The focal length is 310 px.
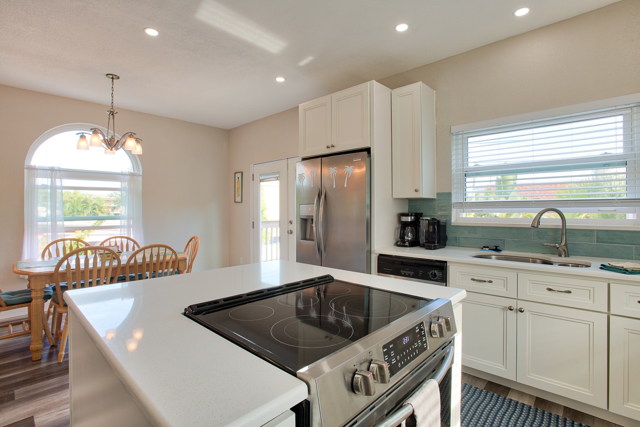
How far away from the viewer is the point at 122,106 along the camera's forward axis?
4.30 meters

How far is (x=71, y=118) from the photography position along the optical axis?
3967 millimetres

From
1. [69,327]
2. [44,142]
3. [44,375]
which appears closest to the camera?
[69,327]

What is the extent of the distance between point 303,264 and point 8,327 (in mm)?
3317

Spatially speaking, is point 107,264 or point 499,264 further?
point 107,264

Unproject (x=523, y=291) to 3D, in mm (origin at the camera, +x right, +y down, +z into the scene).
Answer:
(1319, 501, 2025)

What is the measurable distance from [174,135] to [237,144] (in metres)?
1.00

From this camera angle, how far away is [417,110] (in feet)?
9.24

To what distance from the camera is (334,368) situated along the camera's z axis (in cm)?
66

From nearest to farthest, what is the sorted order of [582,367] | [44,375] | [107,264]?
1. [582,367]
2. [44,375]
3. [107,264]

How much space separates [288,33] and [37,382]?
3.24 meters

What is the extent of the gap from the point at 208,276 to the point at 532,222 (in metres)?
2.24

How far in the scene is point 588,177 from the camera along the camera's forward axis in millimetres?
2307

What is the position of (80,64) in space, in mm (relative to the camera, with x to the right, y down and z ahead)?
(-2333, -1451, 3053)

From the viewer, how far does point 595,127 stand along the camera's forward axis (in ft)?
7.43

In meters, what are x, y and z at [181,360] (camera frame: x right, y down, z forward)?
(-0.32, 0.34, 0.72)

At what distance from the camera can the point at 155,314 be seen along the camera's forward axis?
103 centimetres

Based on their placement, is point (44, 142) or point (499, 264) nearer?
point (499, 264)

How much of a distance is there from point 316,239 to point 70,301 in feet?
6.89

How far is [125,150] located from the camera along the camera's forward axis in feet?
14.6

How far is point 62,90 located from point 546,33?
497 centimetres

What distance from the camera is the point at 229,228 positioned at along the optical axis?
18.5ft

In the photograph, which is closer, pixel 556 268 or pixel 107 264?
pixel 556 268
